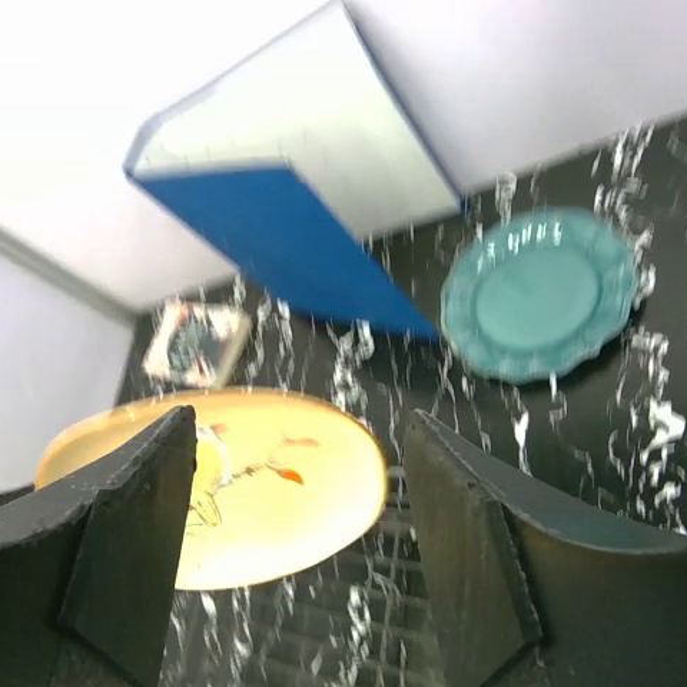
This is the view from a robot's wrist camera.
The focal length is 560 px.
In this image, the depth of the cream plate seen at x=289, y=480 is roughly 33.3 centimetres.
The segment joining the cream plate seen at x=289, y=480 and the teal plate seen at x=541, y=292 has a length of 41.4 centimetres.
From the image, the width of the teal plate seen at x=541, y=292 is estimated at 20.4 centimetres.
